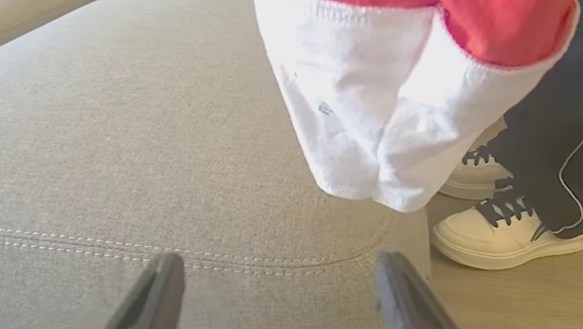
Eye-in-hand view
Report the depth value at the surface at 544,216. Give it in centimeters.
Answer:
79.0 centimeters
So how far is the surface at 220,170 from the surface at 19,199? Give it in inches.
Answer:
5.6 inches
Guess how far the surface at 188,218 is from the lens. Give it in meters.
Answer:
0.329 meters
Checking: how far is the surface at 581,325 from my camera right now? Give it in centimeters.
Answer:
71.4 centimeters
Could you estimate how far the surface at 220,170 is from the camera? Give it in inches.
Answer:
14.1 inches
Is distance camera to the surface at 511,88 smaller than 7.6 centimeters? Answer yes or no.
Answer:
no
